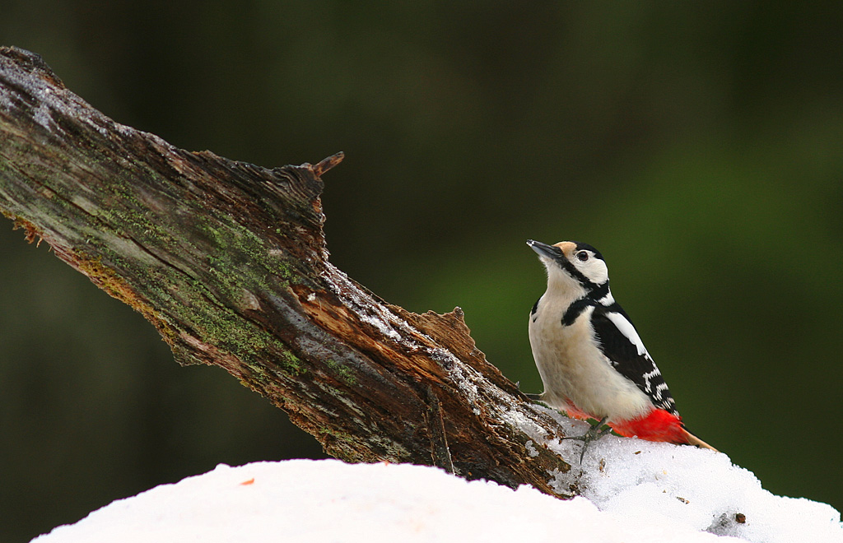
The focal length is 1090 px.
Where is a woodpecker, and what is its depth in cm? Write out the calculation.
Position in the image: (598, 353)
Edge pixels: (532, 240), (650, 440)
Span in pixels = √((650 − 532)² + (440 − 240)²) = 232 px
Real span ≈ 16.3 cm
Depth = focal length × real span / span in pixels = 1090 × 16.3 / 232 = 76.6 cm
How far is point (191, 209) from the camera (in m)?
0.604
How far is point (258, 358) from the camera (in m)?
0.627
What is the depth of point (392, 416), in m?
0.646
